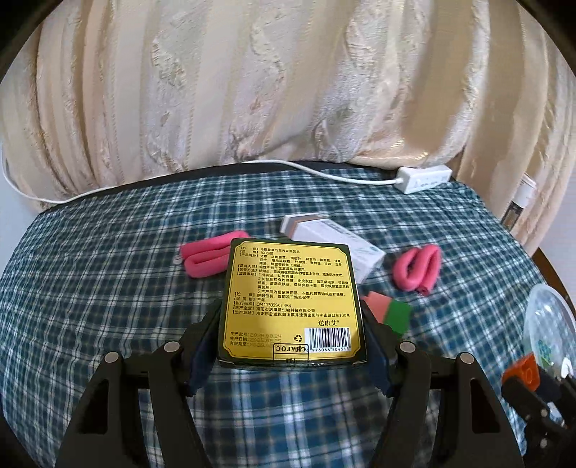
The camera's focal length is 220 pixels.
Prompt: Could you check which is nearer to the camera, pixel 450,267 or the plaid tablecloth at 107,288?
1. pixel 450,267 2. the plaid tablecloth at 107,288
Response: 2

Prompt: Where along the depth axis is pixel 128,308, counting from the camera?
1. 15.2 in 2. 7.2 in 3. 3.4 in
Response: 2

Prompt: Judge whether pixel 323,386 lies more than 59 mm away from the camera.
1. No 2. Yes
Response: 2

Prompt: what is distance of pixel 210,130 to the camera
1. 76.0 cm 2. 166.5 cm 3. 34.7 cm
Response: 3

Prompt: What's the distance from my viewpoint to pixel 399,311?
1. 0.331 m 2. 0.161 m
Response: 2

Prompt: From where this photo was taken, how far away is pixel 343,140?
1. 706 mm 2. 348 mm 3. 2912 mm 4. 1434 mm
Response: 2

